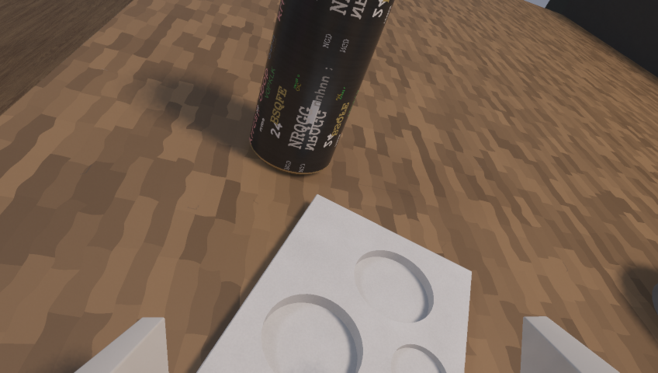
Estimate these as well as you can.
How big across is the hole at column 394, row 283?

4 cm

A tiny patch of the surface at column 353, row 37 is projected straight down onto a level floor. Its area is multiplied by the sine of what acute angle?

0°

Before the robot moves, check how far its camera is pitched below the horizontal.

37°

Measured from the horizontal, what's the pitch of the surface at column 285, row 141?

90°

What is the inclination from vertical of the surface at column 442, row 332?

90°

